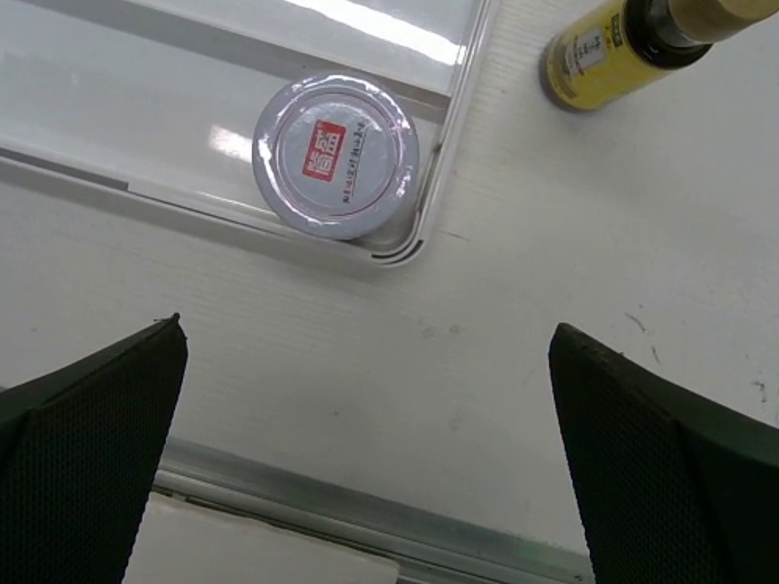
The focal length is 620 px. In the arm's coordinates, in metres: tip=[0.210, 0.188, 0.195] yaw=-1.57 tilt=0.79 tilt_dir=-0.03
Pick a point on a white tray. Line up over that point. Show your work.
White tray: pixel (80, 57)
Where the gripper would land: (370, 264)
Error right in the image ≈ -0.148 m
Error up in the image ≈ 0.107 m
Image right, in the arm's axes = (cos(yaw), sin(yaw)) = (cos(-1.57), sin(-1.57)) = (0.001, -1.000)
Image up, in the arm's axes = (-sin(yaw), cos(yaw)) = (1.000, 0.001)
Move = error right × image right + error up × image up = -0.148 × (0.001, -1.000) + 0.107 × (1.000, 0.001) = (0.107, 0.148) m
Goal = tip + move = (0.210, 0.188) + (0.107, 0.148) = (0.317, 0.336) m
Length of the move = √(0.107² + 0.148²) = 0.183 m
Lined up before the move (within 0.02 m)? 0.183 ≥ 0.02, so no
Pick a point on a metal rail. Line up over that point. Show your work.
Metal rail: pixel (360, 509)
Where the gripper would land: (370, 264)
Error right in the image ≈ -0.005 m
Error up in the image ≈ -0.144 m
Image right, in the arm's axes = (cos(yaw), sin(yaw)) = (cos(-1.57), sin(-1.57)) = (0.001, -1.000)
Image up, in the arm's axes = (-sin(yaw), cos(yaw)) = (1.000, 0.001)
Move = error right × image right + error up × image up = -0.005 × (0.001, -1.000) + (-0.144) × (1.000, 0.001) = (-0.144, 0.005) m
Goal = tip + move = (0.210, 0.188) + (-0.144, 0.005) = (0.066, 0.193) m
Length of the move = √((-0.144)² + 0.005²) = 0.144 m
Lined up before the move (within 0.02 m)? 0.144 ≥ 0.02, so no
